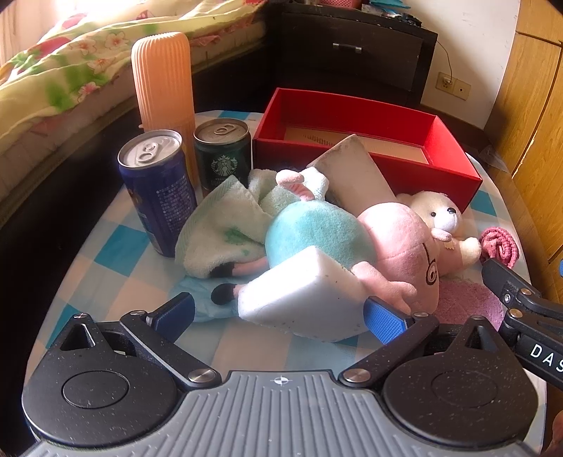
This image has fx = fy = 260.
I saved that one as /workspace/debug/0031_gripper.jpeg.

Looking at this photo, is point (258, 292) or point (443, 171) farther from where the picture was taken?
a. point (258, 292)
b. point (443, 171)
b
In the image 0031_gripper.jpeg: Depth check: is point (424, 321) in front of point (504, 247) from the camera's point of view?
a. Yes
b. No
a
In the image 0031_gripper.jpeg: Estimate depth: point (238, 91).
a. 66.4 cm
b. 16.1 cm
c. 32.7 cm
a
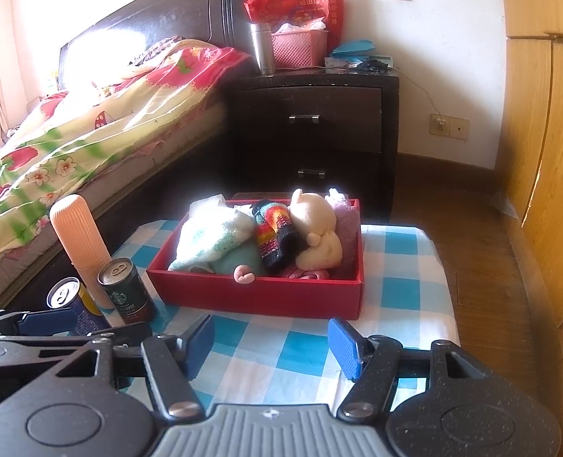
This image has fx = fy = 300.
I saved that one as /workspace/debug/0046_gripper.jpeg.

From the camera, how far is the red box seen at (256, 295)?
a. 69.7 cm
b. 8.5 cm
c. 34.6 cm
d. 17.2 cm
c
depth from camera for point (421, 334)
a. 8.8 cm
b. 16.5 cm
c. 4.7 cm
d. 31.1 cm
d
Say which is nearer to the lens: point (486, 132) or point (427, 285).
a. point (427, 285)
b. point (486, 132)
a
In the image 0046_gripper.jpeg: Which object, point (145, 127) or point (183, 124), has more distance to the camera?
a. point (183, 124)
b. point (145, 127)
a
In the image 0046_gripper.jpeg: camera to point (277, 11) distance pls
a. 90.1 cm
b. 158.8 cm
a
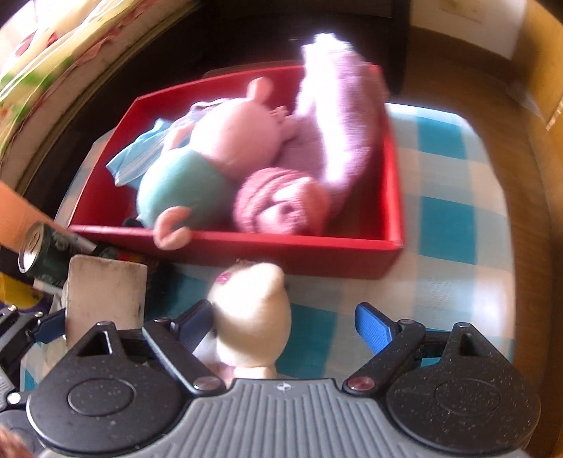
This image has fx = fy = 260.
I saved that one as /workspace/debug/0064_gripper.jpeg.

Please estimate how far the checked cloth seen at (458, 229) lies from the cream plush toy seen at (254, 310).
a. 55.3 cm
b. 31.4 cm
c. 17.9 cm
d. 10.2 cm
c
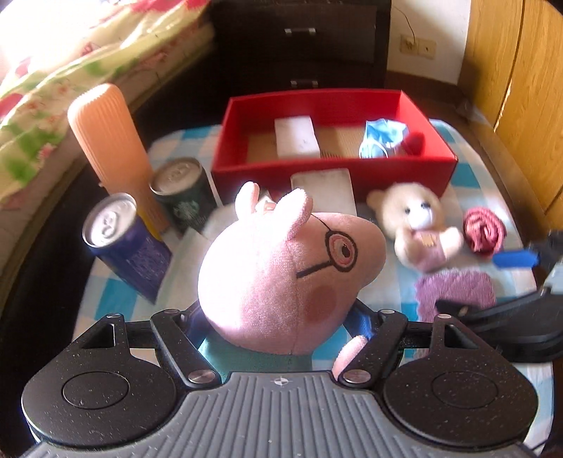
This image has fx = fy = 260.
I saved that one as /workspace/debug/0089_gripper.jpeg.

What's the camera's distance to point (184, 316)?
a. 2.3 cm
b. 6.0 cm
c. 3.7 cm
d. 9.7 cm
d
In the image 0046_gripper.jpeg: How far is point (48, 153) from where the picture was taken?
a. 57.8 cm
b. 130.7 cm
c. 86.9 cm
a
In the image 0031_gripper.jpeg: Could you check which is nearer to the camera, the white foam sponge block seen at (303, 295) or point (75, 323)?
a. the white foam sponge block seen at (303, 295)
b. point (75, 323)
b
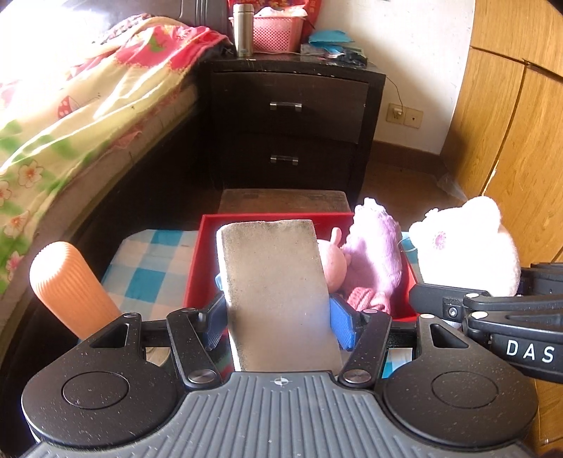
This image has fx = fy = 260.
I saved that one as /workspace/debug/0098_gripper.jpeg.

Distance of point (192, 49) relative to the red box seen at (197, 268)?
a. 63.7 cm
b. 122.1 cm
a
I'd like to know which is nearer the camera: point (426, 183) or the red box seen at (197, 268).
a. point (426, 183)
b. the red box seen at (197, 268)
b
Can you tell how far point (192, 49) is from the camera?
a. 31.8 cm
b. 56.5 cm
b
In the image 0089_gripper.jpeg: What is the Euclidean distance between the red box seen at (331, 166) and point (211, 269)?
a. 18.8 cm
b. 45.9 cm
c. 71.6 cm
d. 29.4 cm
a
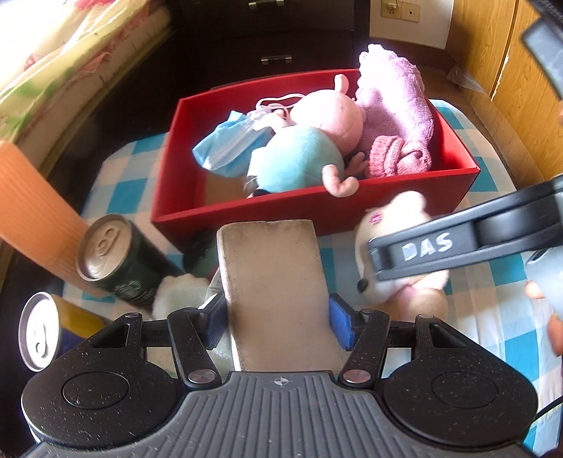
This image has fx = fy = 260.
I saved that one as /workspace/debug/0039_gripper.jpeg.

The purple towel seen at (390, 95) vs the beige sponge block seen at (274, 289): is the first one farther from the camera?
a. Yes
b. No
a
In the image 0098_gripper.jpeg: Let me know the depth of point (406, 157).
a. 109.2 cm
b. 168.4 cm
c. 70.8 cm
a
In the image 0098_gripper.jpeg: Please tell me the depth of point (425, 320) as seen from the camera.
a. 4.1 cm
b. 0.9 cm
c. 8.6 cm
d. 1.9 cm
c
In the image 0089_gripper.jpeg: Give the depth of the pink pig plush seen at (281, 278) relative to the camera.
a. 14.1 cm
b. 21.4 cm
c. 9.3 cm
c
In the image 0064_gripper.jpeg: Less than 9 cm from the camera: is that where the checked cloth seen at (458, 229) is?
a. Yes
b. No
b
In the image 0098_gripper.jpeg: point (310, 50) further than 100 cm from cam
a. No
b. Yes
a
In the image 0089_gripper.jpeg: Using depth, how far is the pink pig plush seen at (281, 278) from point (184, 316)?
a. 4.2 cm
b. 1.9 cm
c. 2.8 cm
a
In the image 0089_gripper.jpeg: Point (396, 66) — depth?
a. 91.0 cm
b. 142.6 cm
a
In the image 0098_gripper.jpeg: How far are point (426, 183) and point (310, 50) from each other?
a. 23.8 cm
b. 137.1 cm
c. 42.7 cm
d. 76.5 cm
d
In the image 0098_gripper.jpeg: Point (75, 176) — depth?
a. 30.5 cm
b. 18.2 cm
a
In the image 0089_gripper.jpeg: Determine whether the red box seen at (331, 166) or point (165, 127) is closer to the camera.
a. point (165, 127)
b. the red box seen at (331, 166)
b
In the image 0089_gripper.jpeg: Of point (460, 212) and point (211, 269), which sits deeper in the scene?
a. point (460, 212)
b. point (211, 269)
a
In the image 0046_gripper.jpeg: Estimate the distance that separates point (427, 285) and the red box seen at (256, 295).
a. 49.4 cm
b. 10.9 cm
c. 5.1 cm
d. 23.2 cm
d
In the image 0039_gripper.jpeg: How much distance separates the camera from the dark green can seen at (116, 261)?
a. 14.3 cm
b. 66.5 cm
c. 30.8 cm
a
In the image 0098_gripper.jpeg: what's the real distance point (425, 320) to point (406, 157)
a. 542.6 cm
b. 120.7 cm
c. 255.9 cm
b
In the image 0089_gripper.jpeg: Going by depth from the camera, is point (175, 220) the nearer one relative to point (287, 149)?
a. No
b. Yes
b
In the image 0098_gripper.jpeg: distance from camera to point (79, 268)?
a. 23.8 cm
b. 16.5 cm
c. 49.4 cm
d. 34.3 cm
b
